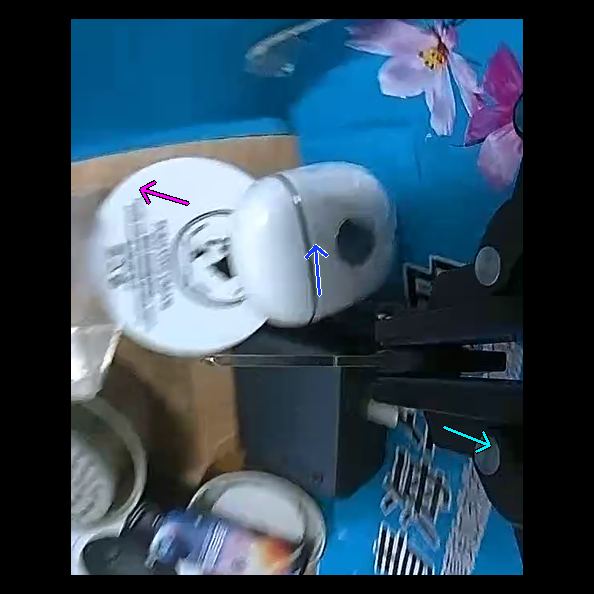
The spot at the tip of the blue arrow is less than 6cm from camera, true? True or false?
False
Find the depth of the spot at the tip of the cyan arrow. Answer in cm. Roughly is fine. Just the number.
8
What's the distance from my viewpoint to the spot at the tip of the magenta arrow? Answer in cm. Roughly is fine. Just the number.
16
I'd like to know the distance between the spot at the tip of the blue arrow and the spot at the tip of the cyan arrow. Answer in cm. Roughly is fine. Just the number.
8
